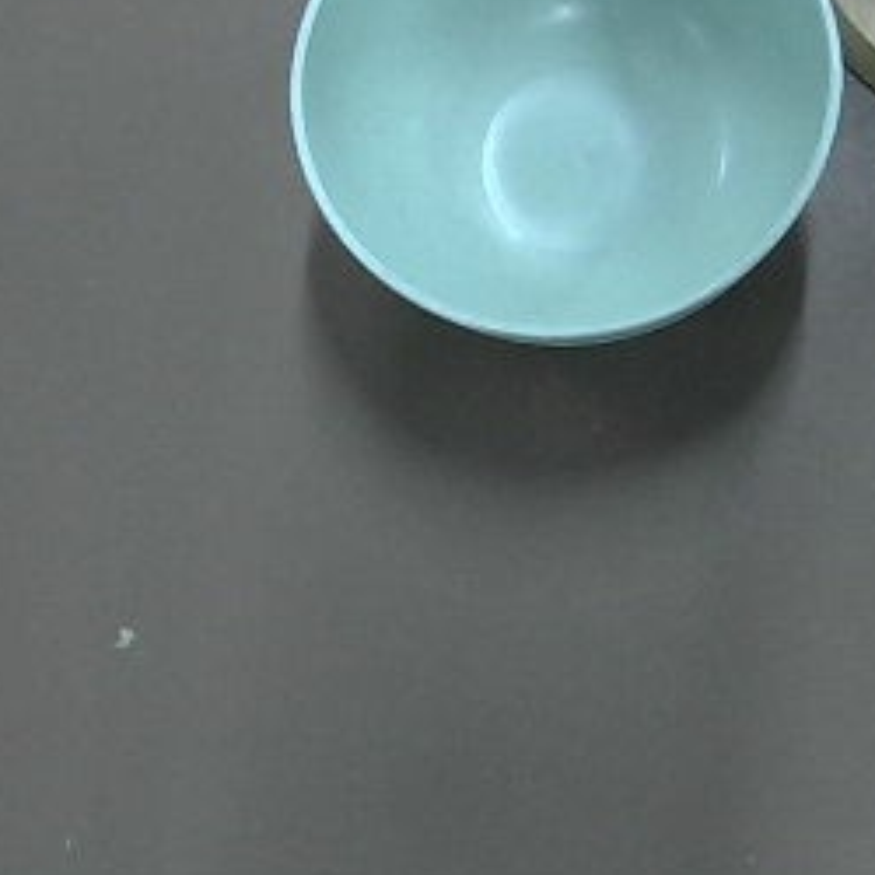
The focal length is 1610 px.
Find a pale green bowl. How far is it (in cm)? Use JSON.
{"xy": [565, 103], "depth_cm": 43.7}
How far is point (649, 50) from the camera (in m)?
0.43
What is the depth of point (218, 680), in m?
0.41
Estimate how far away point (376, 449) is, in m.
0.43
